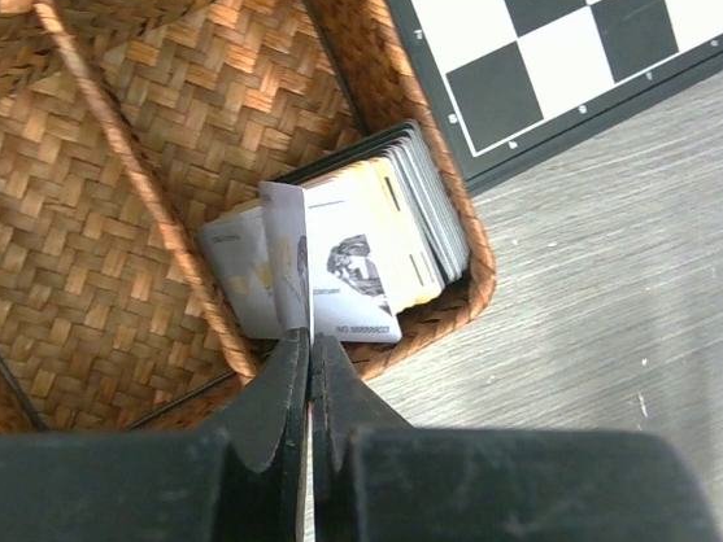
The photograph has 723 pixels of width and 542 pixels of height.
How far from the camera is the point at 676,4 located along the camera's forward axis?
25.4 cm

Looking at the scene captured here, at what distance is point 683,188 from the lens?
315 millimetres

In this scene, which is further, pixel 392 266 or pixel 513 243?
pixel 513 243

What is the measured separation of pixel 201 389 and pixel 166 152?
0.356ft

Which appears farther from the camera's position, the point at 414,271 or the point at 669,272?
the point at 669,272

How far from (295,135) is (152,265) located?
0.086 meters

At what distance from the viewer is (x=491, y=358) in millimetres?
297

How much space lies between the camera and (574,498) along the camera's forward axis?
0.033m

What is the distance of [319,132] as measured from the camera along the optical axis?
0.837 feet

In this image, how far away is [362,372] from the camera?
0.194 meters

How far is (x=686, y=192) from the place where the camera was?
1.037 feet

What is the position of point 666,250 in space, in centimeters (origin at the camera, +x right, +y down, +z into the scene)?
(16.5, -1.1, 31.8)

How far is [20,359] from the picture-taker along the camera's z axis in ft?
0.760

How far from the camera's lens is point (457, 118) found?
0.767 ft

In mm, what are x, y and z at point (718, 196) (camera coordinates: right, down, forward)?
(195, -41, 322)

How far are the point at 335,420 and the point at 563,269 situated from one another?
0.795 feet

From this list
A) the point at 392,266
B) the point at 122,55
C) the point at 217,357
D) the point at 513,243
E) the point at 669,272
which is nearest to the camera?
the point at 392,266

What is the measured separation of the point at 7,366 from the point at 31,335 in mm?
17

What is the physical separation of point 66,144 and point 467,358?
0.214 m

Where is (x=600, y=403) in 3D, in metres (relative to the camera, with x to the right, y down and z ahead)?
(0.131, 0.074, 0.320)

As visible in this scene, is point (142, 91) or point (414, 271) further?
point (142, 91)

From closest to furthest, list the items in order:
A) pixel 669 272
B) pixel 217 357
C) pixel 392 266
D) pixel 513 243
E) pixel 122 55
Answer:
pixel 392 266 < pixel 122 55 < pixel 217 357 < pixel 513 243 < pixel 669 272
